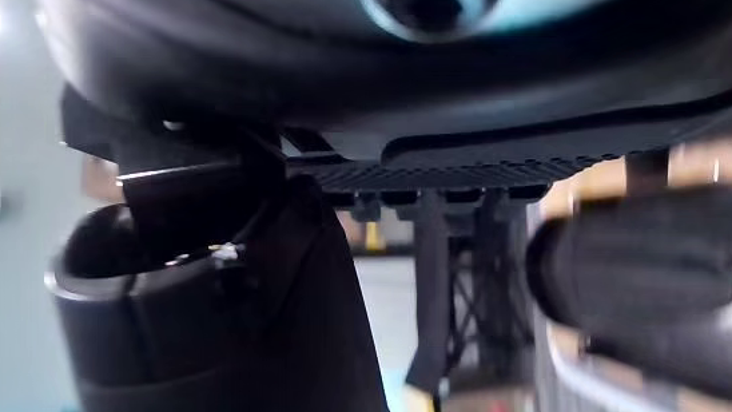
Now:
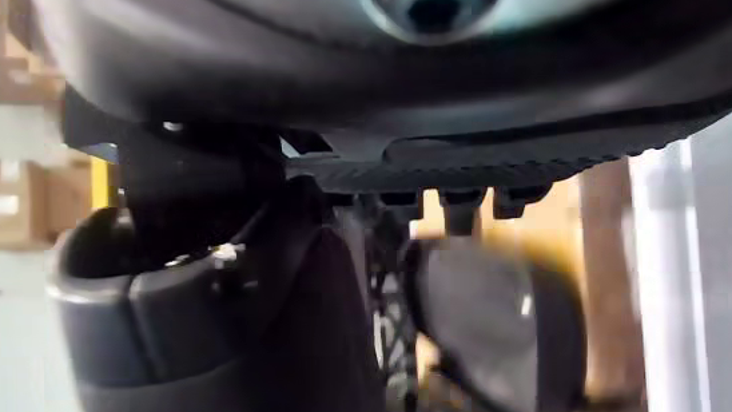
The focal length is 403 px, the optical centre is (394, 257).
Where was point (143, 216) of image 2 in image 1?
on the gripper
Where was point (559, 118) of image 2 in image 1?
on the gripper
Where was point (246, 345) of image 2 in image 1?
on the gripper
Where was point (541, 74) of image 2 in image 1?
on the gripper
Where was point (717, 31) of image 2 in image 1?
on the gripper
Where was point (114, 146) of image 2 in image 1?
on the gripper
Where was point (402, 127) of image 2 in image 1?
on the gripper
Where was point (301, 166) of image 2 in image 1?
on the gripper
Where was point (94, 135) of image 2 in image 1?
on the gripper
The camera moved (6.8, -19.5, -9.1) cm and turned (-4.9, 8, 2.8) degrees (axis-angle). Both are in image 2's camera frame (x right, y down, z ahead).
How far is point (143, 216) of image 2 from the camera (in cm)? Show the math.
In image 1: it moves with the camera, so can't triangulate
Depth by eye ≈ 5.9 cm
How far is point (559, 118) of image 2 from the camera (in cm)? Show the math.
In image 1: it moves with the camera, so can't triangulate
Depth by eye ≈ 5.8 cm
